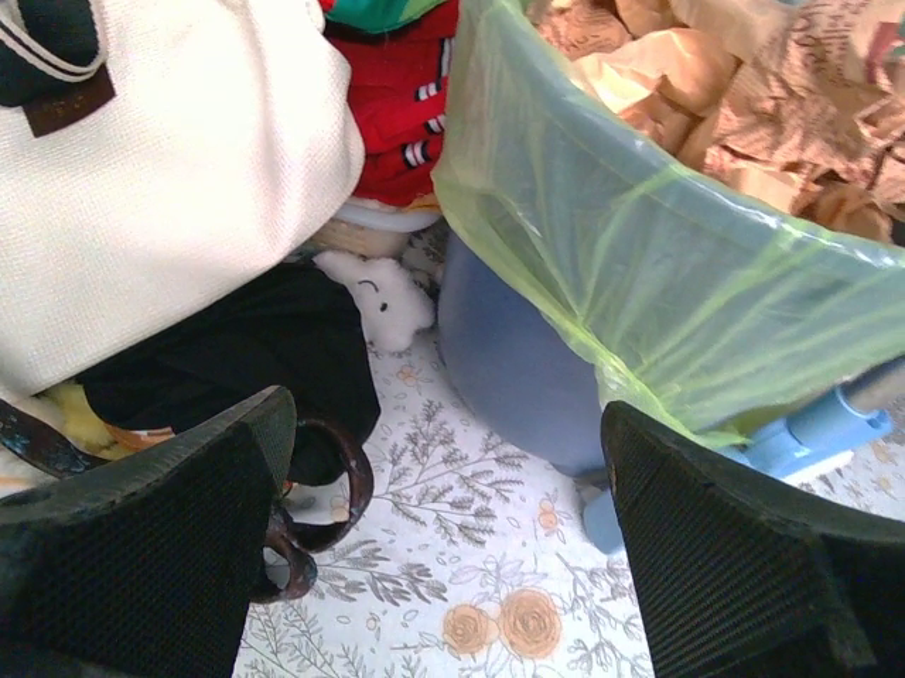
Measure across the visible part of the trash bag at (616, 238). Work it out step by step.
Real span ≈ 18.5 cm
Edge pixels: (447, 129), (837, 380)
Span in pixels = √((837 - 447)² + (380 - 129)²) = 464 px
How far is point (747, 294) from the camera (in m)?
0.164
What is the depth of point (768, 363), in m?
0.192
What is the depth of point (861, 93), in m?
0.181
